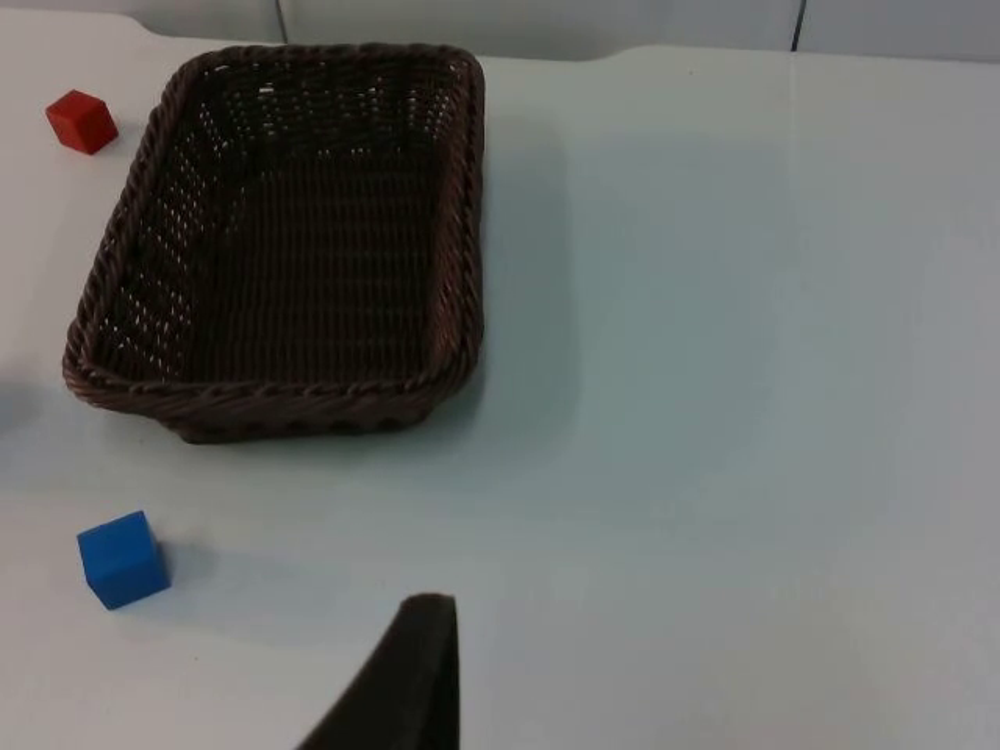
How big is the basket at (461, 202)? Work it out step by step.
Actual size ~ 19.1 cm
Edges: (101, 242), (481, 244)
Size in pixels = sqrt((481 - 101)**2 + (244 - 242)**2) = 380 px
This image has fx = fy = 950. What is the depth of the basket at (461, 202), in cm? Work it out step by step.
Distance = focal length * actual size / size in pixels = 950 * 19.1 / 380 = 47.8 cm
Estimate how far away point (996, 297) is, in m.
0.540
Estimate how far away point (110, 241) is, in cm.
48.4
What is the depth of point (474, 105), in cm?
56.2
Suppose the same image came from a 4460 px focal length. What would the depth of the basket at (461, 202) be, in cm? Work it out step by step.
Distance = focal length * actual size / size in pixels = 4460 * 19.1 / 380 = 224.2 cm
